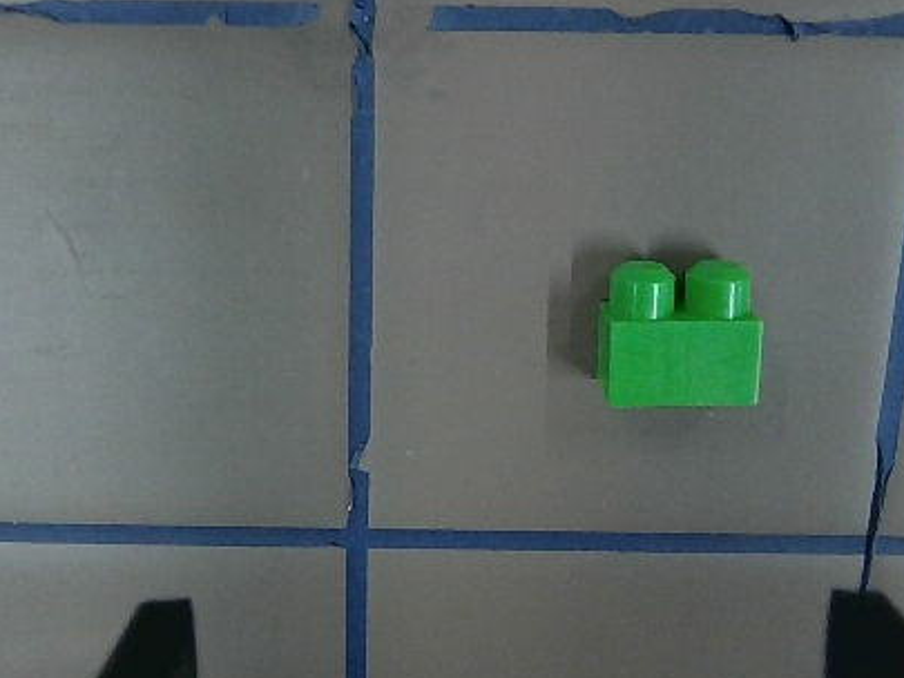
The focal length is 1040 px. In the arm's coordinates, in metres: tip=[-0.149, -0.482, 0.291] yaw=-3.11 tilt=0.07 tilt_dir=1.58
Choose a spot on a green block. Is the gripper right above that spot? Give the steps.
Green block: pixel (664, 351)
Where the gripper would land: (458, 253)
Offset right in the picture ~ 0.084 m
Offset up in the picture ~ -0.037 m
Picture right, in the arm's axes = (cos(yaw), sin(yaw)) = (cos(-3.11), sin(-3.11)) = (-1.000, -0.032)
Picture up, in the arm's axes = (-sin(yaw), cos(yaw)) = (0.032, -1.000)
Move = offset right * picture right + offset up * picture up = 0.084 * (-1.000, -0.032) + (-0.037) * (0.032, -1.000) = (-0.085, 0.034) m
Goal = tip + move = (-0.149, -0.482) + (-0.085, 0.034) = (-0.234, -0.448) m
Length of the move = sqrt((-0.085)**2 + 0.034**2) = 0.092 m
Lined up (within 0.02 m)? 0.092 >= 0.02, so no
